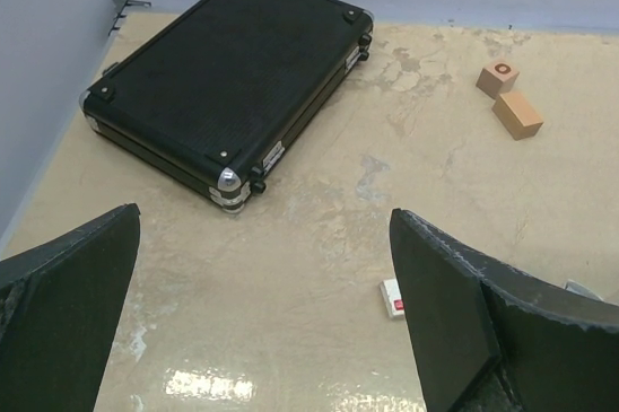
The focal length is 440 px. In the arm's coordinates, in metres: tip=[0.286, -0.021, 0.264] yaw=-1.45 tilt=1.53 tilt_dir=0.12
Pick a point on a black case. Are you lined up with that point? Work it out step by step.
Black case: pixel (209, 102)
Spot straight below the gripper: (285, 380)
Offset right in the image: about -0.074 m
Offset up in the image: about 0.240 m
Image right, in the arm's axes = (cos(yaw), sin(yaw)) = (cos(-1.45), sin(-1.45)) = (0.121, -0.993)
Image up, in the arm's axes = (-sin(yaw), cos(yaw)) = (0.993, 0.121)
Move = offset right * image right + offset up * image up = -0.074 * (0.121, -0.993) + 0.240 * (0.993, 0.121) = (0.229, 0.103) m
Goal = tip + move = (0.286, -0.021) + (0.229, 0.103) = (0.515, 0.082) m
Distance to move = sqrt(0.229^2 + 0.103^2) = 0.251 m
Lined up (within 0.02 m)? 0.251 >= 0.02, so no
